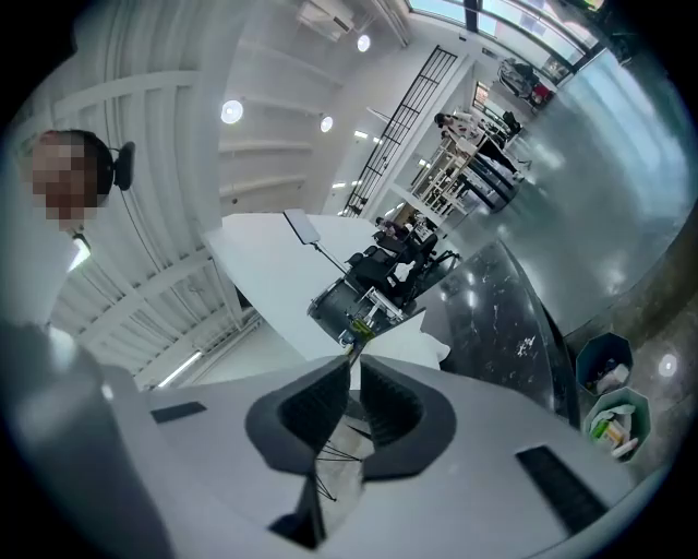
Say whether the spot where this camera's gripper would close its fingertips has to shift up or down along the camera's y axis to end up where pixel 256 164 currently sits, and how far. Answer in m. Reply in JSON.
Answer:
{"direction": "up", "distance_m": 4.145}

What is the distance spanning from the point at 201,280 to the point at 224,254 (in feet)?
4.395

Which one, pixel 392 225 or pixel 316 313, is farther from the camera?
pixel 392 225

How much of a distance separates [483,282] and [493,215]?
8.260ft

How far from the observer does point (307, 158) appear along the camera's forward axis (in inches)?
253.43

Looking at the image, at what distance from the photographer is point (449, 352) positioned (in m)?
0.292

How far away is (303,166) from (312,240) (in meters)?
7.024

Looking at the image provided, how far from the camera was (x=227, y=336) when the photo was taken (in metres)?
4.031

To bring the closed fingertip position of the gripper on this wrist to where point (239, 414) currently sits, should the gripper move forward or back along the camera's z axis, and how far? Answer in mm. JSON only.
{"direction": "back", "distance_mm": 53}

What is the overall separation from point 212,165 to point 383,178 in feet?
20.055

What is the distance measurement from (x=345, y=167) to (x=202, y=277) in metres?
6.837

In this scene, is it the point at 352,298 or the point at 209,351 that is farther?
the point at 209,351

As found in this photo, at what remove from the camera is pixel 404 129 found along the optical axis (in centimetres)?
460.5

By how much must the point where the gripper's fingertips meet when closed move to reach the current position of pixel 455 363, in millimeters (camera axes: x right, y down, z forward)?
(202, 109, 149)

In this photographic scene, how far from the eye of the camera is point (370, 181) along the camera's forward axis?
6559mm

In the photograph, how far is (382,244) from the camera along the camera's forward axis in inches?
101.57

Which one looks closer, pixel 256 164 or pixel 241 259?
pixel 241 259

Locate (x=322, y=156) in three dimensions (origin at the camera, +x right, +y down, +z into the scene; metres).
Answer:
(-1.247, -5.275, 6.326)

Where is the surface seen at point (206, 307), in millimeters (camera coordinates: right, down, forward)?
(-2980, 653, 2753)

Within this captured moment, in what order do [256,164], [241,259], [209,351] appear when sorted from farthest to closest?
[256,164] → [209,351] → [241,259]

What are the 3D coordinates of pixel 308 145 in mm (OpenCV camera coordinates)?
(-1824, -5605, 5915)

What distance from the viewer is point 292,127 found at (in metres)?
4.673

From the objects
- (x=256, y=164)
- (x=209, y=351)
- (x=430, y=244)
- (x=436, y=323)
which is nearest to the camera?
(x=436, y=323)

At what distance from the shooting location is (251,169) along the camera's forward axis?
4883 mm

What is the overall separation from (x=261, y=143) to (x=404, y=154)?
16.609 ft

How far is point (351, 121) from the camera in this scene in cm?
499.5

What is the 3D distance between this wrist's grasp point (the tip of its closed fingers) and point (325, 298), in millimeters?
1876
